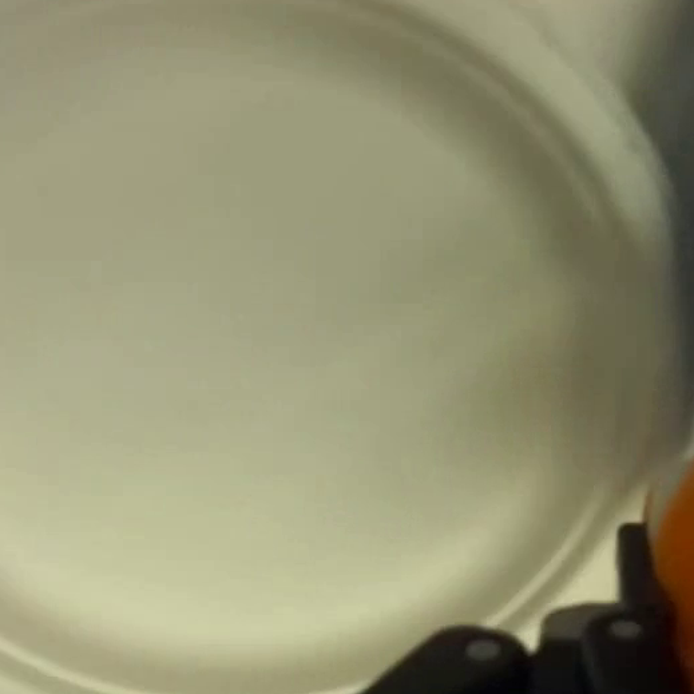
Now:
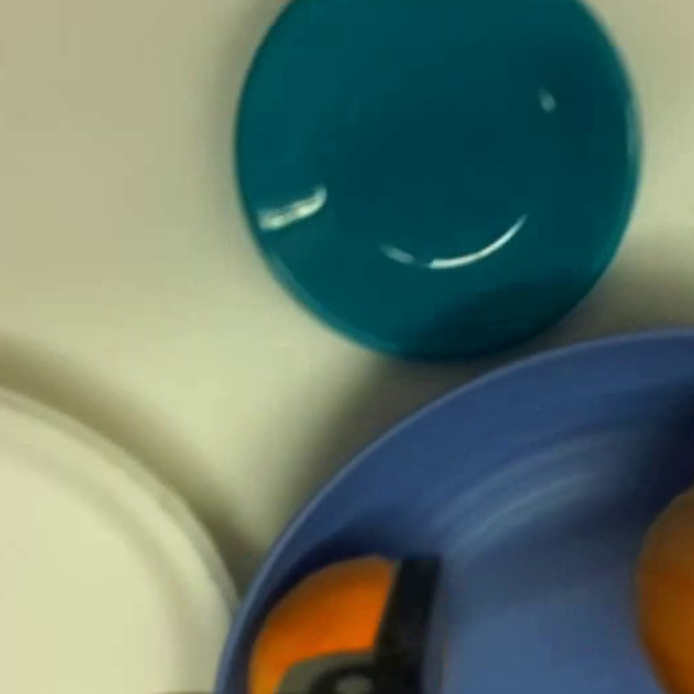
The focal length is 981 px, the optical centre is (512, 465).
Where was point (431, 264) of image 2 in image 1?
out of view
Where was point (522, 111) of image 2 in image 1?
out of view
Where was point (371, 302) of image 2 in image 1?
out of view
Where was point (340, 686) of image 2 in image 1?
on the gripper
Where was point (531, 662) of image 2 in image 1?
out of view
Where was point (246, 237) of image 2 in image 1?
out of view
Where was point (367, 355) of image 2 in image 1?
out of view
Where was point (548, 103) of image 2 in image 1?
out of view
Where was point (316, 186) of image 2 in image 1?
out of view
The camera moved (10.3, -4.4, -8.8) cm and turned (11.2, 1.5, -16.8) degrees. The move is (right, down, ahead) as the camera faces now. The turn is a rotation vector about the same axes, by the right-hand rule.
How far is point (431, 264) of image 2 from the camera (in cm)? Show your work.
Same point in image 1: out of view, so can't triangulate
Depth by eye ≈ 25.3 cm
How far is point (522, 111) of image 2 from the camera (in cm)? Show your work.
Same point in image 1: out of view, so can't triangulate
Depth by eye ≈ 23.9 cm
